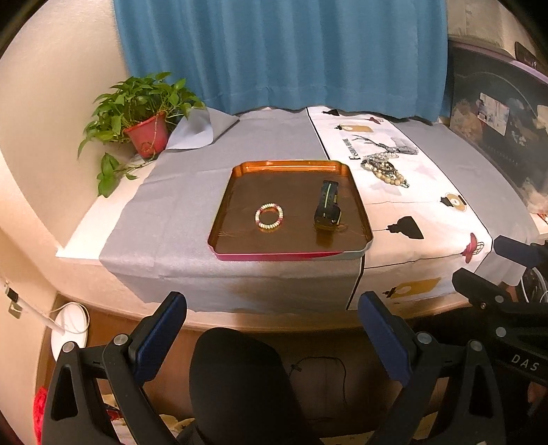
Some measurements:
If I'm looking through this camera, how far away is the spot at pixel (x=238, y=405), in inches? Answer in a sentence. The camera is separated from the spot at pixel (x=238, y=405) by 6.5 inches.
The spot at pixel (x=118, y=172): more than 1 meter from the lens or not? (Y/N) N.
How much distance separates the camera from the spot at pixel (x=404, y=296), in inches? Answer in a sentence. The z-distance from the camera to the spot at pixel (x=404, y=296) is 14.5 inches.
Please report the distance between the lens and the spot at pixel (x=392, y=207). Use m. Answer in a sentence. The z-distance from the camera to the spot at pixel (x=392, y=207) is 0.357 meters.
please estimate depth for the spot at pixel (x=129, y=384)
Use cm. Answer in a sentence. The spot at pixel (x=129, y=384) is at a depth of 4.0 centimeters.
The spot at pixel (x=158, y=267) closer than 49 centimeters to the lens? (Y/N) Y.
